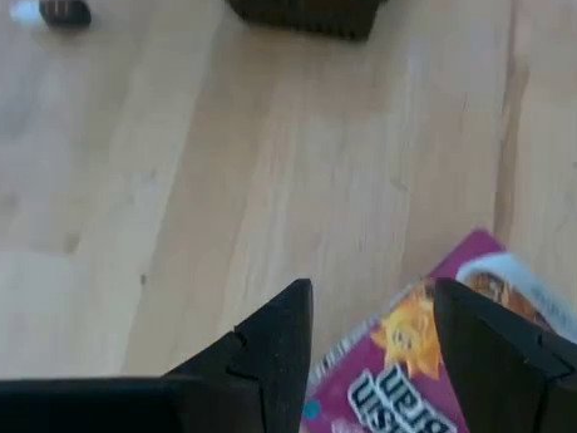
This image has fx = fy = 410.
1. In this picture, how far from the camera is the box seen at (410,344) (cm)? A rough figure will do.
Roughly 16cm.
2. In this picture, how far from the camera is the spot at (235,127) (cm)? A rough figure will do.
Roughly 25cm.
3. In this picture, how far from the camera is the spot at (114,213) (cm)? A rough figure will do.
Roughly 25cm.
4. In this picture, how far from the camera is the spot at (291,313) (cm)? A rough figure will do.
Roughly 8cm.
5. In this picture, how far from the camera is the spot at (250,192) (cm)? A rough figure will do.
Roughly 24cm.
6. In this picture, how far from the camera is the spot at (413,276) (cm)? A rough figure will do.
Roughly 21cm.
